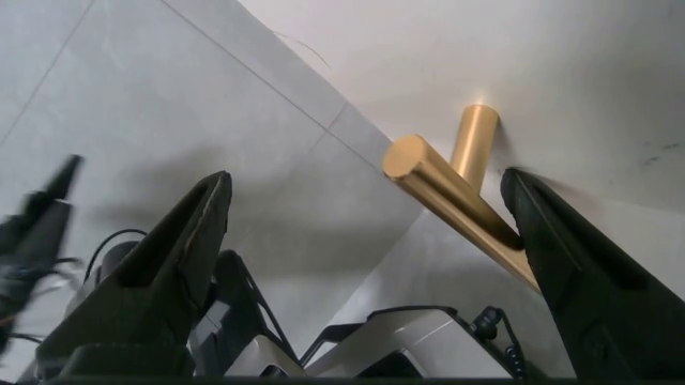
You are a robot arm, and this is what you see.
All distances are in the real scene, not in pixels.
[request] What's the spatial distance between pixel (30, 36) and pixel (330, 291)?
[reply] Approximately 30.7 inches
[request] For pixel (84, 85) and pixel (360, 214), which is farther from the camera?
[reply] Pixel (360, 214)
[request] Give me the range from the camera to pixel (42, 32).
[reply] Approximately 17.4 inches
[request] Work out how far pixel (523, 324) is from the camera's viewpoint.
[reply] Approximately 26.4 inches
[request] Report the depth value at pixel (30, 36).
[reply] Approximately 17.3 inches
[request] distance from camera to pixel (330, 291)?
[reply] Approximately 37.4 inches
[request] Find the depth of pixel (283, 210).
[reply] Approximately 29.1 inches
